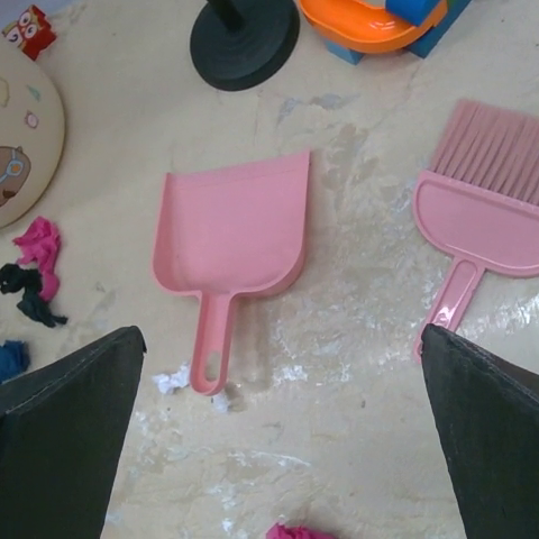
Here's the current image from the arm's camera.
If the gripper moved sideways into the pink plastic dustpan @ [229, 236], which side of the gripper, left or right, would lead into the contact, as the camera sees it?
left
Would telling the robot to swing its gripper rightward in the camera frame send it toward it or away from it, with respect to the pink plastic dustpan?
away from it
